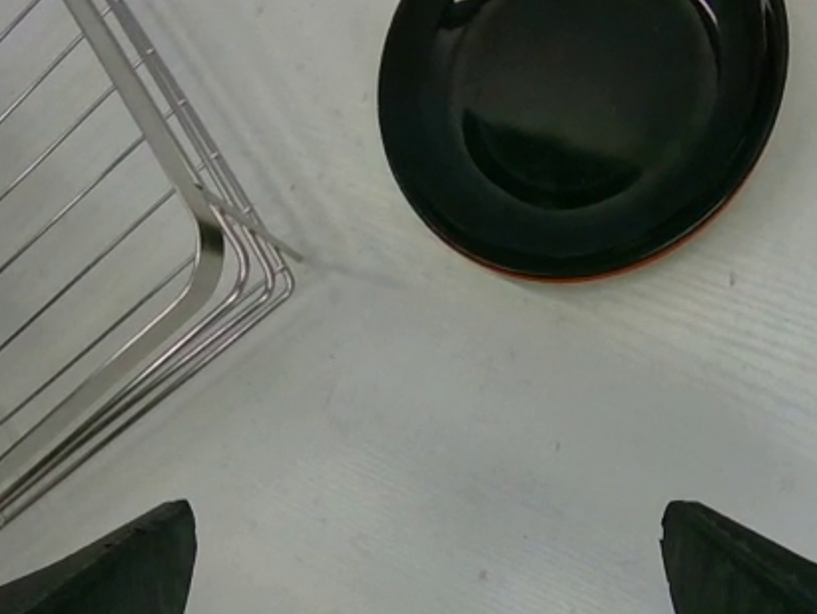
Operator: The rack located at <68, 246> is the destination. Which way should the black plate located at <586, 70> be pushed: left or right?
Robot: left
Operator: To land on the black plate located at <586, 70>, should the rack located at <68, 246> move up or down on screen?
Robot: up
